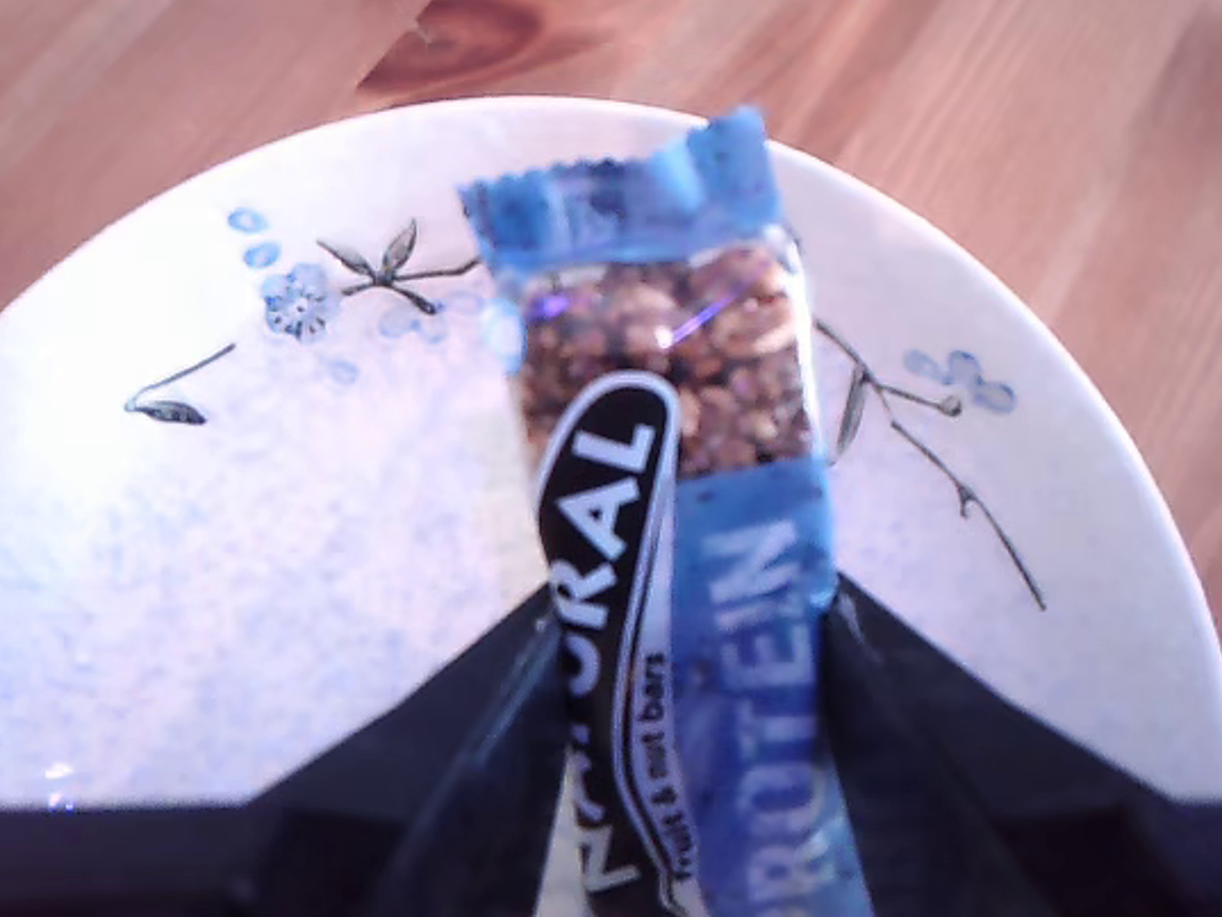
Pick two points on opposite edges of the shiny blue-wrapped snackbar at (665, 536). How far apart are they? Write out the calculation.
True span ≈ 3.3 cm
Edge pixels: (547, 558), (829, 507)
Span in pixels = √((829 − 547)² + (558 − 507)²) = 287 px
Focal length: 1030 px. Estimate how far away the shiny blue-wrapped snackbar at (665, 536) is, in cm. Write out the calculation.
Depth = focal length × true span / span in pixels = 1030 × 3.3 / 287 = 11.8 cm
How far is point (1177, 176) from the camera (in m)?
0.206
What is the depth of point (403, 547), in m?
0.173
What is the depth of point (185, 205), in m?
0.162
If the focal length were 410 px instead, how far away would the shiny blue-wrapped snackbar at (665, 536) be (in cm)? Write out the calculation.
Depth = focal length × true span / span in pixels = 410 × 3.3 / 287 = 4.7 cm
